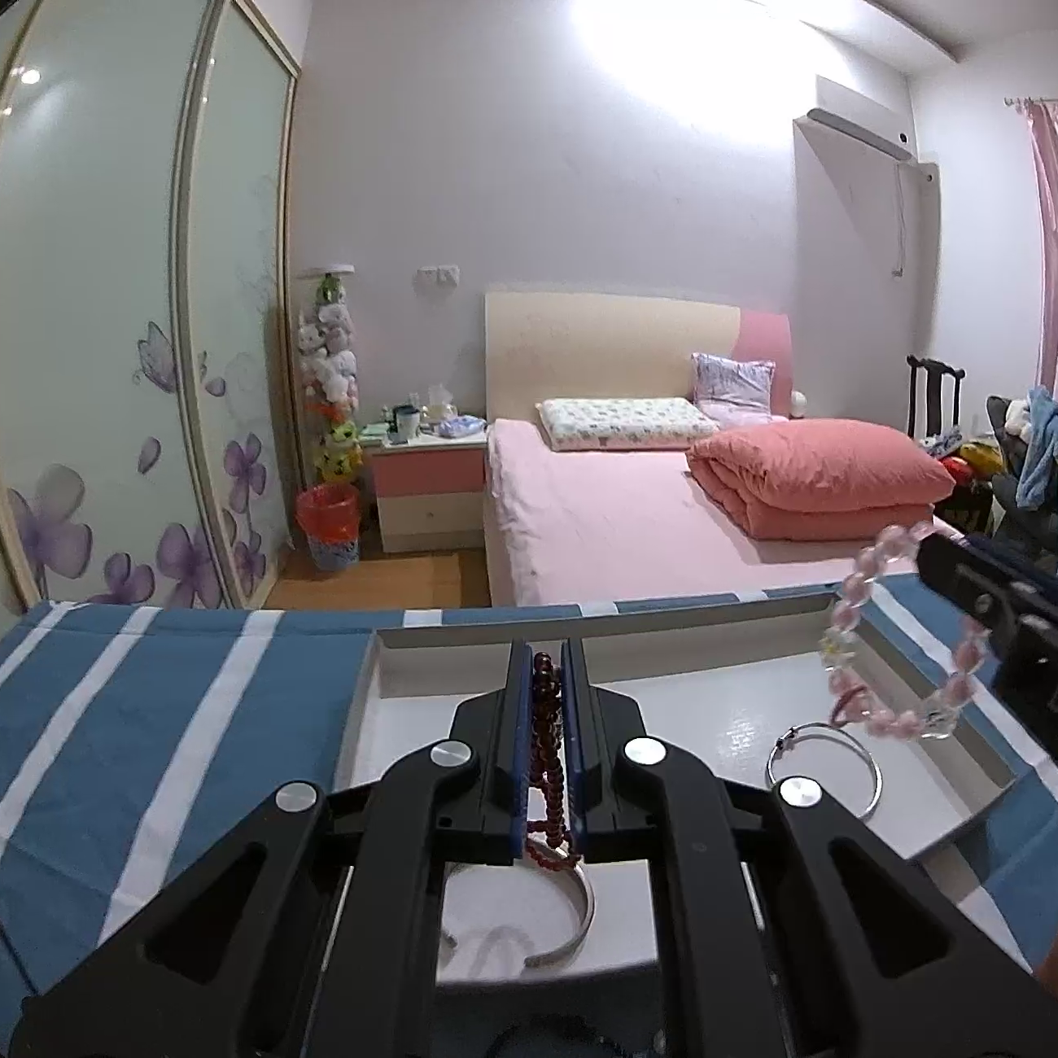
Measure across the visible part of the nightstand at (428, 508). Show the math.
Physical span ~ 47.1 cm
Edge pixels: (424, 434), (431, 549)
Span in the image = sqrt((431 - 424)**2 + (549 - 434)**2) = 115 px
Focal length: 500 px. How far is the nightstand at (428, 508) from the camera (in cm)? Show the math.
Depth = focal length * physical span / span in the image = 500 * 47.1 / 115 = 204.8 cm
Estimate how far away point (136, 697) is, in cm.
24.6
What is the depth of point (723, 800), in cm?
6.3
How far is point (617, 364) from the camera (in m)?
2.122
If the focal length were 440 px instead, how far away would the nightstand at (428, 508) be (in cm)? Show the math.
Depth = focal length * physical span / span in the image = 440 * 47.1 / 115 = 180.2 cm
